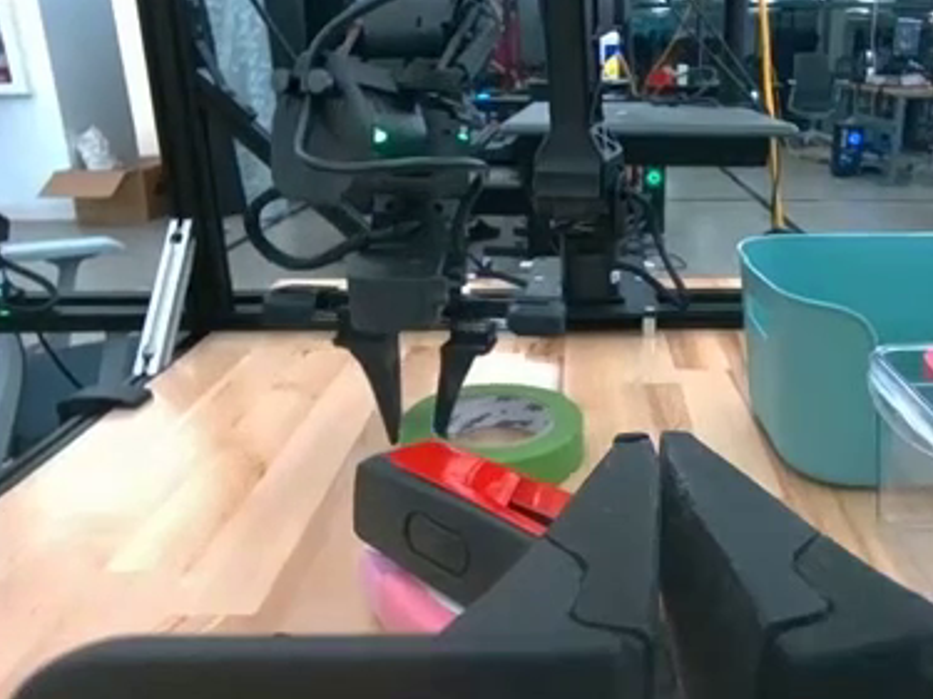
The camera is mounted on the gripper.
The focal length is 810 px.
- What is the lateral distance, with direction, from the gripper tips to the tape @ (x=516, y=421)? (in m) Digits only. Use signs: + is right.
= -0.06
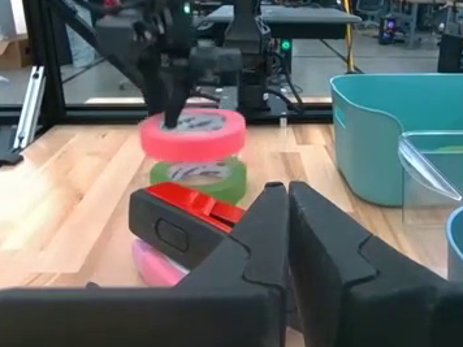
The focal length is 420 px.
- What is the lateral distance, with direction, from the gripper tips to the pink tape roll @ (x=207, y=138)? (in m) Digits only. Positive means right.
= -0.05
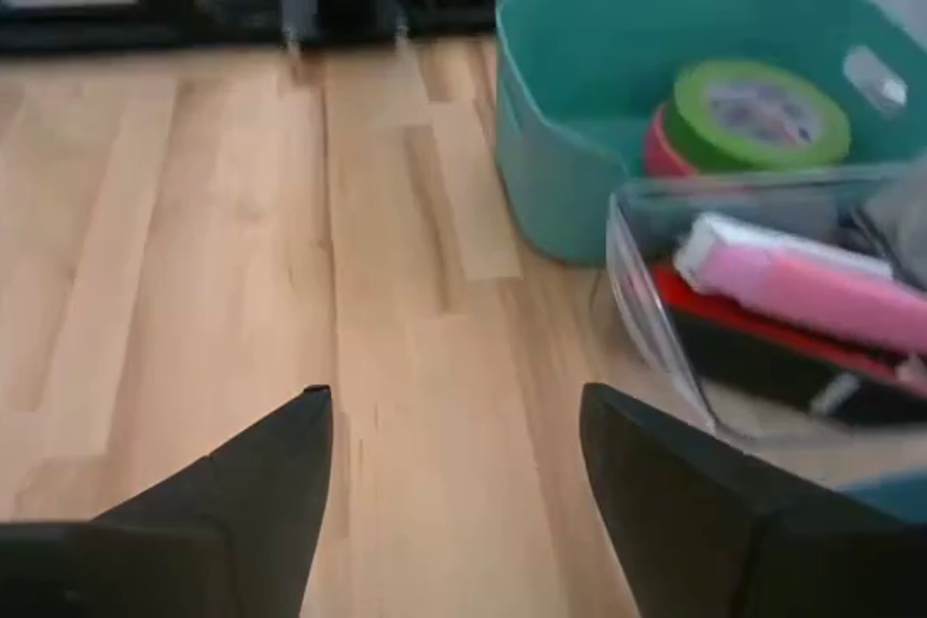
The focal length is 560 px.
- What is the lateral distance, with direction, from the gripper tips to the pink stapler @ (x=797, y=280)? (in m) Digits only. Use signs: + is right.
= 0.20
